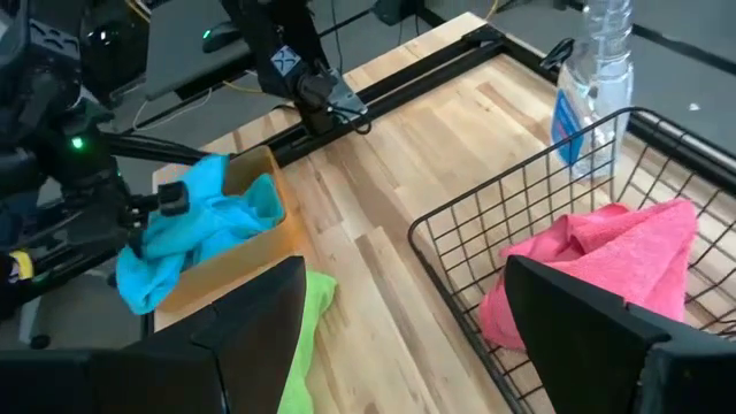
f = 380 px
Question: sideways move needed to align with the green towel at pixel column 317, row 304? (Unit: inches) Answer in a sentence.
Answer: The horizontal offset in the image from the tool tip to the green towel is 3.1 in left.

Question: If we only count the gripper's forward direction, how far is the green towel from the fingertips? (Unit: inches) Answer in a sentence.
Answer: The along-axis distance from the fingertips to the green towel works out to 11.3 in.

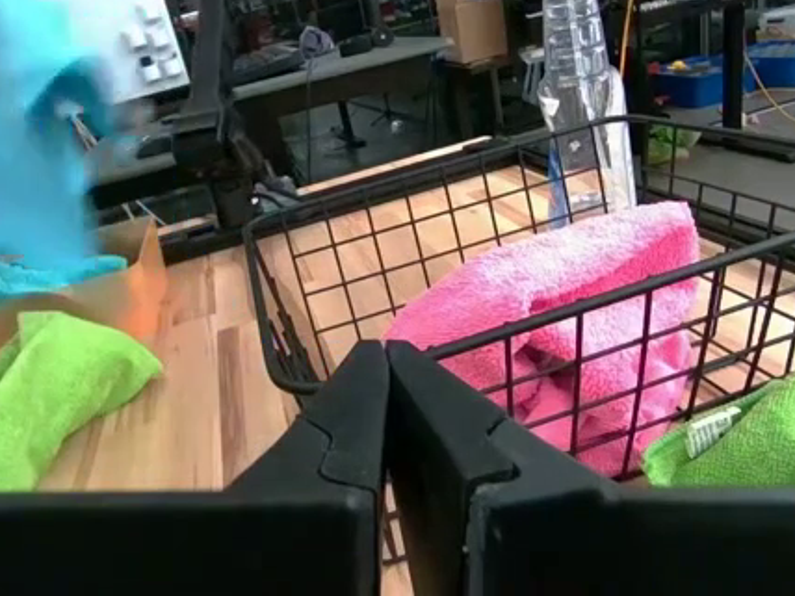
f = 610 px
Question: sideways move needed to align with the blue towel at pixel column 17, row 69? (Unit: inches) Answer in a sentence.
Answer: The horizontal offset in the image from the tool tip to the blue towel at pixel column 17, row 69 is 8.9 in left.

Question: If we only count the gripper's forward direction, how far is the green towel at pixel column 71, row 370 from the fingertips? (Unit: inches) Answer in a sentence.
Answer: The along-axis distance from the fingertips to the green towel at pixel column 71, row 370 works out to 10.7 in.

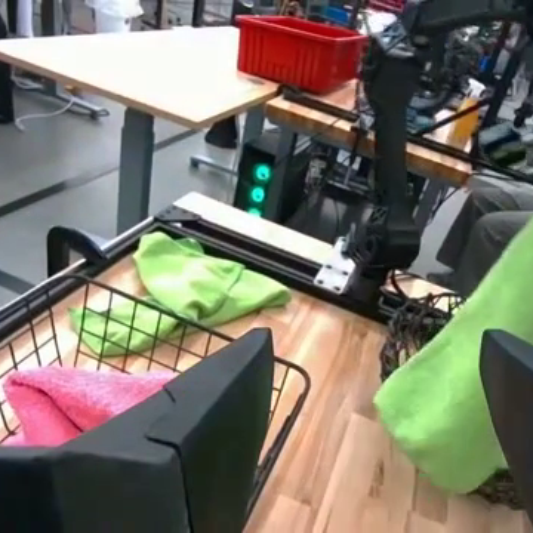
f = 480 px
Question: sideways move needed to align with the pink cloth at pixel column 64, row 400? (Unit: inches) Answer in a sentence.
Answer: The horizontal offset in the image from the tool tip to the pink cloth is 9.7 in left.

Question: If we only count the gripper's forward direction, how far is the pink cloth from the fingertips? (Unit: inches) Answer in a sentence.
Answer: The along-axis distance from the fingertips to the pink cloth works out to 9.7 in.

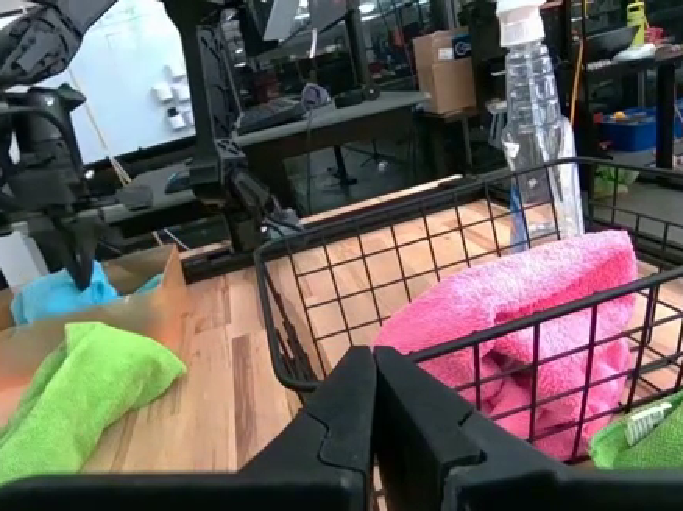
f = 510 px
Question: sideways move needed to align with the green towel at pixel column 109, row 371? (Unit: inches) Answer in a sentence.
Answer: The horizontal offset in the image from the tool tip to the green towel at pixel column 109, row 371 is 7.6 in left.

Question: If we only count the gripper's forward direction, how far is the green towel at pixel column 109, row 371 from the fingertips? (Unit: inches) Answer in a sentence.
Answer: The along-axis distance from the fingertips to the green towel at pixel column 109, row 371 works out to 10.7 in.

